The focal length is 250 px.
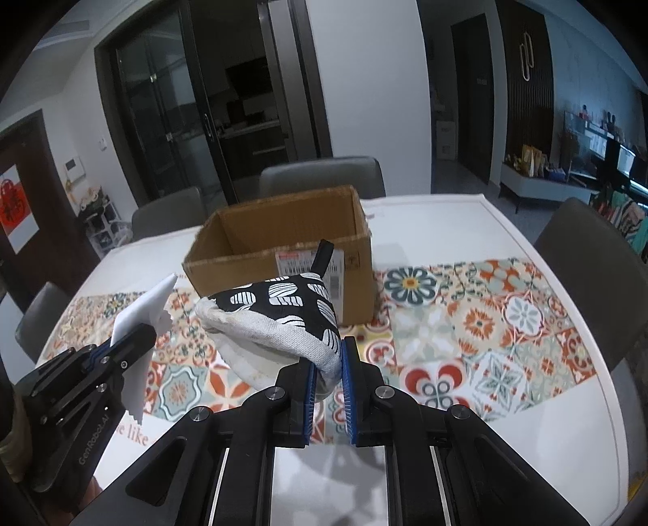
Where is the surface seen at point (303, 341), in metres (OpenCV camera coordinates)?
(-0.010, 0.027, 0.103)

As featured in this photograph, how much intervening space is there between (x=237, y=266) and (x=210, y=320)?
167 millimetres

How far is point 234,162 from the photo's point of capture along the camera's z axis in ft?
10.142

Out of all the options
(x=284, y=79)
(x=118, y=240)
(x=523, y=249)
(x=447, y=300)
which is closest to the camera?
(x=447, y=300)

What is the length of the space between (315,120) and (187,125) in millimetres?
912

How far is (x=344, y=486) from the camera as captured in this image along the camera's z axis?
19.6 cm

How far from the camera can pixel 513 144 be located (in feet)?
5.460

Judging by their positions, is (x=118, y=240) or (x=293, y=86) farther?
(x=118, y=240)

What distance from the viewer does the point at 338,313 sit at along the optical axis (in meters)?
0.332

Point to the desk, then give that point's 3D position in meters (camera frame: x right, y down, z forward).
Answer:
(486, 227), at (0.372, -0.122, 0.492)

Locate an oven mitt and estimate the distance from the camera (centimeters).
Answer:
[284,316], 11.4 centimeters

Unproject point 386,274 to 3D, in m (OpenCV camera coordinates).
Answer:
(0.102, -0.008, 0.427)

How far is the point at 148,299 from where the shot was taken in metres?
0.140

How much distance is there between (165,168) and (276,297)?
196.1 centimetres

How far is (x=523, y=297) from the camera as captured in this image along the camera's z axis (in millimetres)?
331

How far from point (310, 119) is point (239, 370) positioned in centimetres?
148.8

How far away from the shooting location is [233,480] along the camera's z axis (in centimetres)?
4.2

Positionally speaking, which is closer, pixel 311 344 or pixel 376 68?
pixel 311 344

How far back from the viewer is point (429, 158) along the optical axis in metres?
1.269
